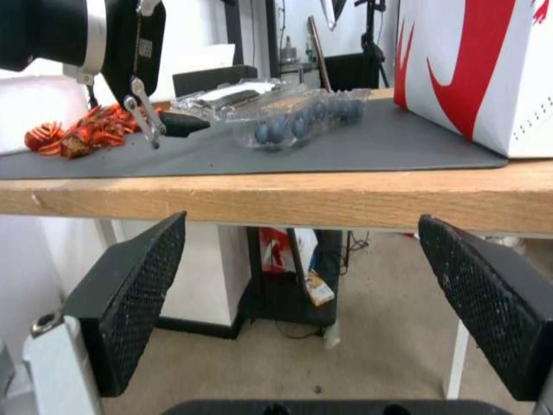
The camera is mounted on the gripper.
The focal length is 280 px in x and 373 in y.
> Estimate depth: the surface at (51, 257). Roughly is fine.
Depth: 137cm.
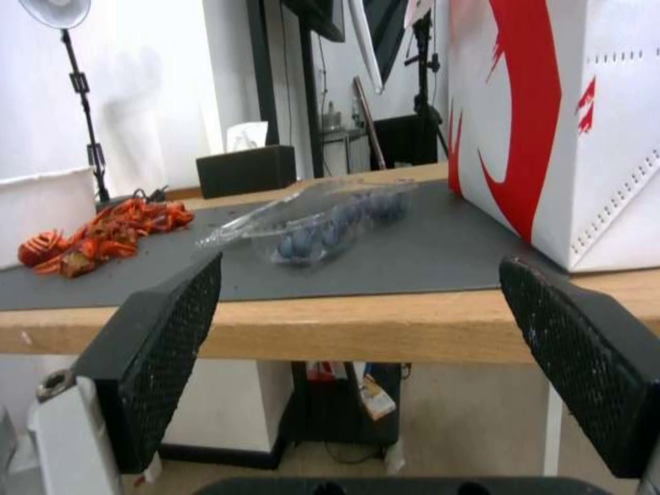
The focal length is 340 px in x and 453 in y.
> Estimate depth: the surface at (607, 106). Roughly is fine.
Depth: 18cm.
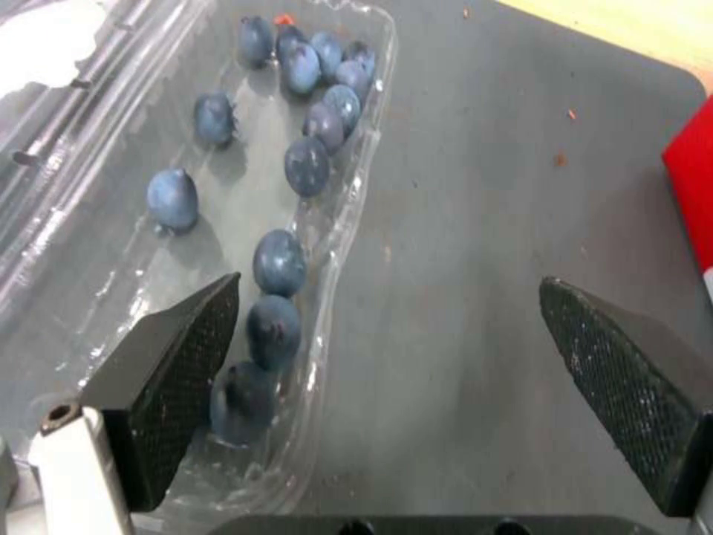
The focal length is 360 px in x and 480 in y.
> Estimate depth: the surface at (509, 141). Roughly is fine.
Depth: 21cm.
